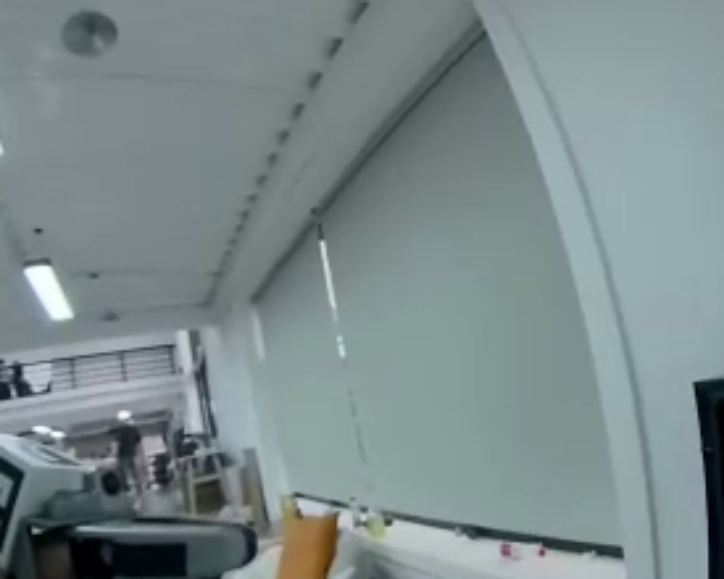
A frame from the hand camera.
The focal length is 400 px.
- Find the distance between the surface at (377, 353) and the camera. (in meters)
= 2.2
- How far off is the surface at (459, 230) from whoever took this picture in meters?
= 1.7
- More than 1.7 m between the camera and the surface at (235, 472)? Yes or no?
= Yes.
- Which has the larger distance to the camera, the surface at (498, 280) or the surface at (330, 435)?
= surface at (330, 435)
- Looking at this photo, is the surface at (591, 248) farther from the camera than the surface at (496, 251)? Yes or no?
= No.
